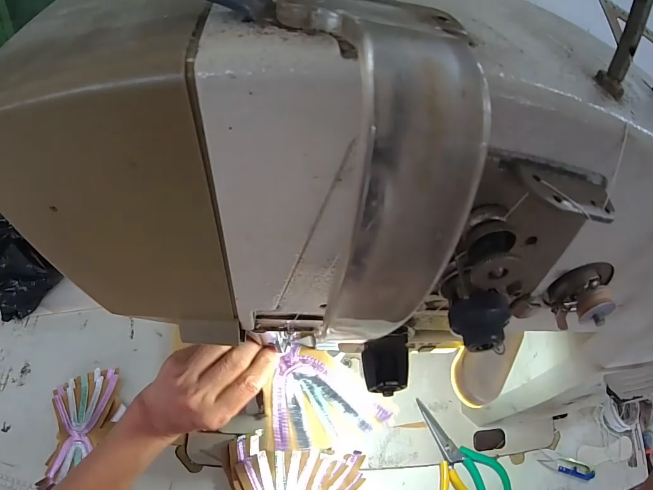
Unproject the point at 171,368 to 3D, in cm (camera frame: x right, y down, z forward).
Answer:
(-11.2, 9.0, 25.5)

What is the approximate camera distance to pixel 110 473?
24.3 centimetres

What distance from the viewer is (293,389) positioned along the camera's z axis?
0.910ft

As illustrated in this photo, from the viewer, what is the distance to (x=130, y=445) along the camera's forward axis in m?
0.253

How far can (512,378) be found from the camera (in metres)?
0.369

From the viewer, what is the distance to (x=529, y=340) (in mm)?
352

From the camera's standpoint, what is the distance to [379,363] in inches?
6.42

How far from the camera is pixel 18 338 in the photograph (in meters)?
0.433

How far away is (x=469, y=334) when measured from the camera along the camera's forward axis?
0.391 ft

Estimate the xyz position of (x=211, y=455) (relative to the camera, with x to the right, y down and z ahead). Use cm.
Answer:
(-12.4, 24.2, 38.1)

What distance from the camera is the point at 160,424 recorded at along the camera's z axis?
26.5cm

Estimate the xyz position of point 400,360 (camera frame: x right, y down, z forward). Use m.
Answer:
(0.034, 0.049, 0.164)
